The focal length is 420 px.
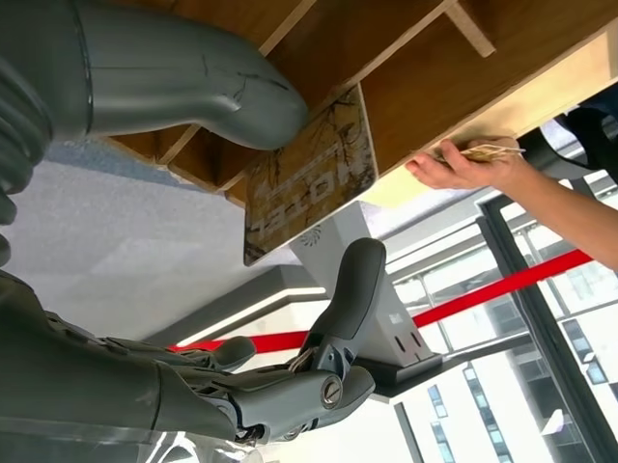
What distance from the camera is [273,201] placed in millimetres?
137

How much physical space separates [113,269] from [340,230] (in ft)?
5.66

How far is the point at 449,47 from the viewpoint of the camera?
0.14 metres

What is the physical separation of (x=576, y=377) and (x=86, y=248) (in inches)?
124.66

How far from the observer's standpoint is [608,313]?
2886 mm

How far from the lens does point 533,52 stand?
12.0cm

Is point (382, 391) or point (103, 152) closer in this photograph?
point (382, 391)

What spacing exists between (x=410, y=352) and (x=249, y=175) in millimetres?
1149

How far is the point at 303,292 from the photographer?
10.922 feet

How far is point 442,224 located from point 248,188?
3369 mm

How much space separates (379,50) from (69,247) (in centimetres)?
231.6

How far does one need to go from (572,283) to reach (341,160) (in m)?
3.46

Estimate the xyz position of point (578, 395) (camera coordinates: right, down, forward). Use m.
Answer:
(1.804, 1.102, 2.803)

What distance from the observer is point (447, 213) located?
3.31 m

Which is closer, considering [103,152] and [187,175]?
[187,175]

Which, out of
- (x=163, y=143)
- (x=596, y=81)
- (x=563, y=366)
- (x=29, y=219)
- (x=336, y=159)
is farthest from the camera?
(x=563, y=366)

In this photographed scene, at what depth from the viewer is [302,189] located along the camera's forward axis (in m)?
0.13

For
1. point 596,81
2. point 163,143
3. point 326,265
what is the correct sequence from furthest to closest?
point 326,265 → point 596,81 → point 163,143

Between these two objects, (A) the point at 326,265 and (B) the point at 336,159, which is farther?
(A) the point at 326,265

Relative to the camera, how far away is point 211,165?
166 mm

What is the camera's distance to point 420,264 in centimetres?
396.6

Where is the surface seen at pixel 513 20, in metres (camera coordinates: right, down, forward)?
(0.060, -0.062, 0.124)

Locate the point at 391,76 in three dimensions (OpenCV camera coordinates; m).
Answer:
(0.029, -0.055, 0.149)
